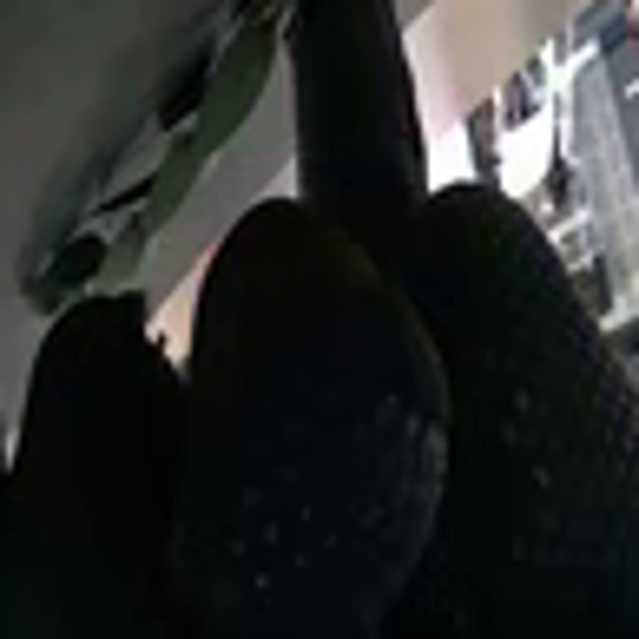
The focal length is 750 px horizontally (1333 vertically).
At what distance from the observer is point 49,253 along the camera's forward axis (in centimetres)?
17.6

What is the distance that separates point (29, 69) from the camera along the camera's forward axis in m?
0.11

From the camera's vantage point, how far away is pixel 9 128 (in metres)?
0.12

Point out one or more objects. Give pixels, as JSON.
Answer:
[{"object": "dark green leafy sprig", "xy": [194, 135]}]

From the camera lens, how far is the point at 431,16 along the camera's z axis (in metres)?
0.24
